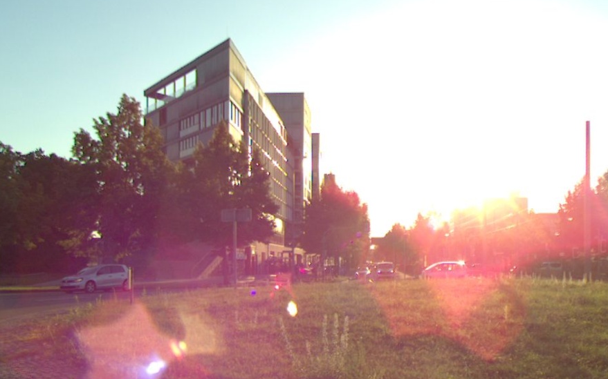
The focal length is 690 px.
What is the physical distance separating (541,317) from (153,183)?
3909 cm

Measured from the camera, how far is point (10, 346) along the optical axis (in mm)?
11136

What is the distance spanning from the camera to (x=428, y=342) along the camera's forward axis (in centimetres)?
934

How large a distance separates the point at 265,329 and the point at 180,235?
126 ft

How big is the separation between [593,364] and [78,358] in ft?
20.7

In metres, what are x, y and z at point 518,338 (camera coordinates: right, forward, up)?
(3.01, 9.46, -2.03)

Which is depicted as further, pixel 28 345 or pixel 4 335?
pixel 4 335

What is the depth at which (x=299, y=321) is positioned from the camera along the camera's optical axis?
12.7 m

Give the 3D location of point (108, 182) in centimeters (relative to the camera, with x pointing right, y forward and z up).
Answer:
(-1306, 4670, 42)

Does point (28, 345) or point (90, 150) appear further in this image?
point (90, 150)

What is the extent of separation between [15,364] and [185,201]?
138 ft

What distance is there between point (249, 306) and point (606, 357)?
33.6 ft

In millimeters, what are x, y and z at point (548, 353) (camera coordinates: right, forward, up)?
(3013, 8312, -1962)

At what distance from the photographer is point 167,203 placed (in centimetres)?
4754

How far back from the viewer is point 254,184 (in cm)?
5453

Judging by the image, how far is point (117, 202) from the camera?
1786 inches

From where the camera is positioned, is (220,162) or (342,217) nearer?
(220,162)

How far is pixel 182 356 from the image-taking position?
27.3ft

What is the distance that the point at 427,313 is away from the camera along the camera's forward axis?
13428 millimetres

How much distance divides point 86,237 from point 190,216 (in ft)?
28.5

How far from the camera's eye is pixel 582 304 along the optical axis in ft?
49.3

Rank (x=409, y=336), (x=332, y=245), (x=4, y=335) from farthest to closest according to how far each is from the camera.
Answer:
(x=332, y=245)
(x=4, y=335)
(x=409, y=336)

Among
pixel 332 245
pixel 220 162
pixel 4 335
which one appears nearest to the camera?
pixel 4 335
